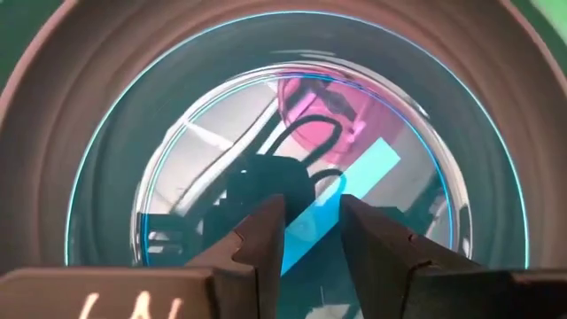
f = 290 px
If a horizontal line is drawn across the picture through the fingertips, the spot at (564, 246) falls below it.
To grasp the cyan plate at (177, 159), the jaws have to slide left.
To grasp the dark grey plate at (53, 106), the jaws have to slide left.
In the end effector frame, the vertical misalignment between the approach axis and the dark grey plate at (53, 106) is 4 cm up.
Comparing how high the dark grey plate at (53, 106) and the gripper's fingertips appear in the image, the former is higher.
